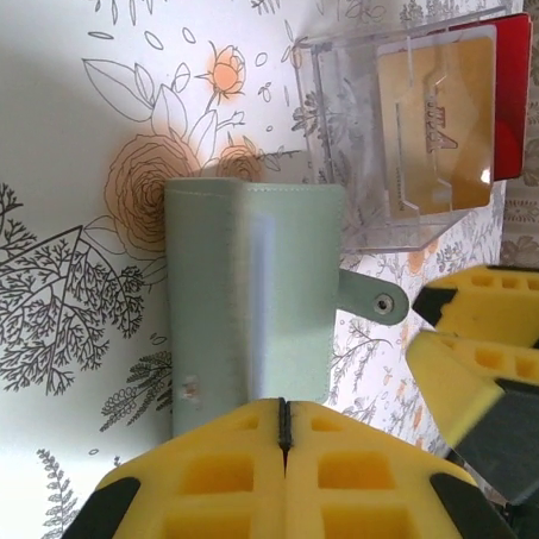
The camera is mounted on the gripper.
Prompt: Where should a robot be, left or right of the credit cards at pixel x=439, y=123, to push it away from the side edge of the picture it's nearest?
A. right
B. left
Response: A

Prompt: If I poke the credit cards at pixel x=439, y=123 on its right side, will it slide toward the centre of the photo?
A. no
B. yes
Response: B

